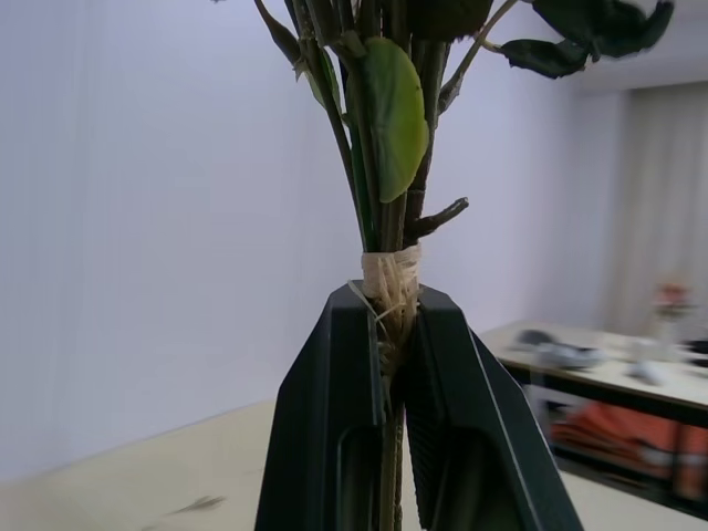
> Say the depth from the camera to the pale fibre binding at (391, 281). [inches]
3.1
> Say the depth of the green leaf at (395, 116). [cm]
7.5
